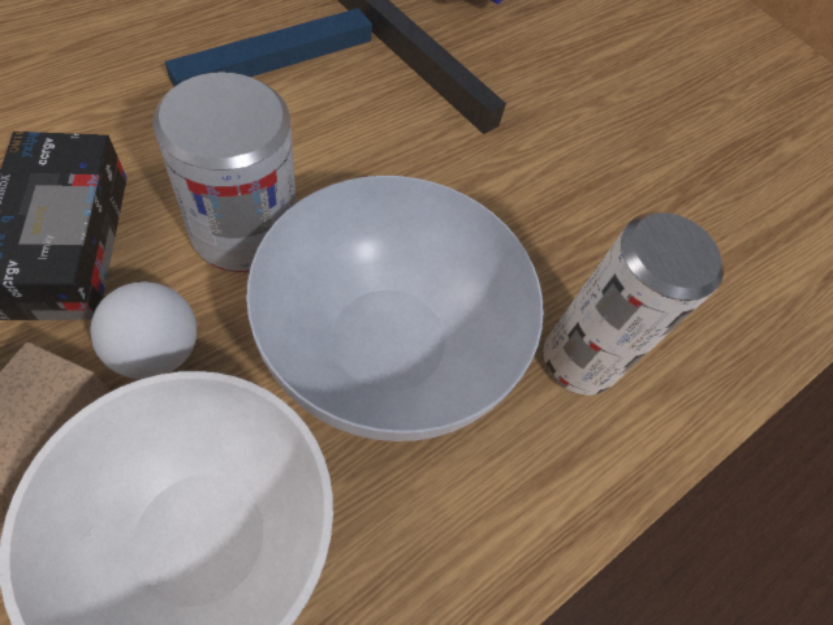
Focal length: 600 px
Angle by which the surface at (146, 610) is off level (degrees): 36°
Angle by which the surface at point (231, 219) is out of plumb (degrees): 0°
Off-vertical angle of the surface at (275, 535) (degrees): 54°
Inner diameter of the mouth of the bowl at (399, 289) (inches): 7 inches
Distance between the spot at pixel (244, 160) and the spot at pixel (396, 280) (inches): 5 inches
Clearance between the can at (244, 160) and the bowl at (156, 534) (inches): 4 inches
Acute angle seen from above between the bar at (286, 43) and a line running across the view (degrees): 33°
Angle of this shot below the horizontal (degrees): 60°
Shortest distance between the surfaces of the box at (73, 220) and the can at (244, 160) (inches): 2 inches
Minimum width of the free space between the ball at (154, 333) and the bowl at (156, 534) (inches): 1 inch
